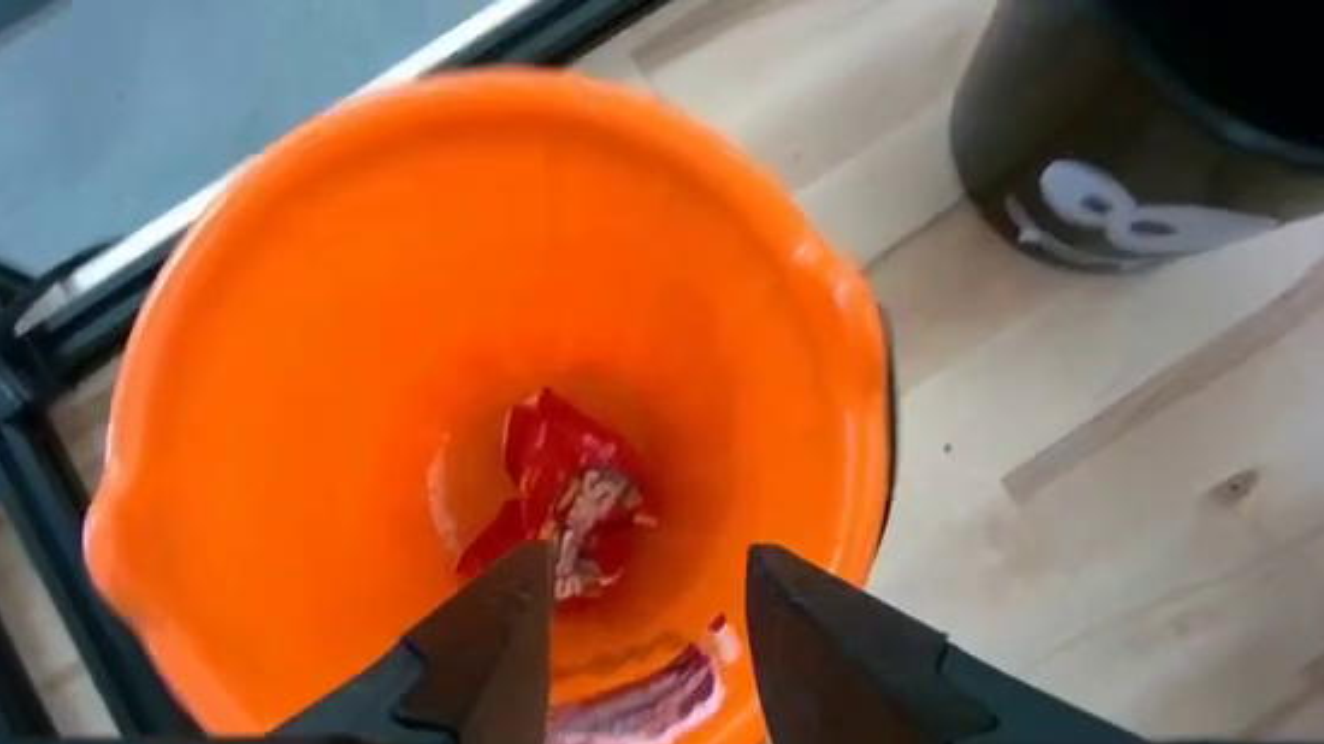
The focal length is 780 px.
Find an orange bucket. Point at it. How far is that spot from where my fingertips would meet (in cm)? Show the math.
Where the fingertips would meet: pixel (652, 577), depth: about 11.0 cm
Orange bucket: pixel (335, 362), depth: about 22.5 cm
Ahead = object depth - fingertip depth = 22.5 - 11.0 = 11.5 cm
Right of the fingertips: about -8.1 cm
Down from the fingertips: about -4.2 cm
Total distance = sqrt(ahead^2 + right^2 + down^2) = sqrt(11.5^2 + (-8.1)^2 + (-4.2)^2) = 14.7 cm
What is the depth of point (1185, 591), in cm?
27.5
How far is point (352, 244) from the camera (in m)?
0.203
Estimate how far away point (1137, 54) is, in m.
0.181
